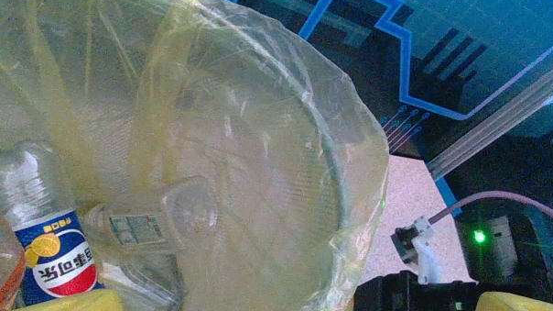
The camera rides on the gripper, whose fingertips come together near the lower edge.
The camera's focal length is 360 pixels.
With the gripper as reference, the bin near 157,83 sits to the left.
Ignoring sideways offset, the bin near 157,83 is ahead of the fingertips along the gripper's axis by 21 cm.
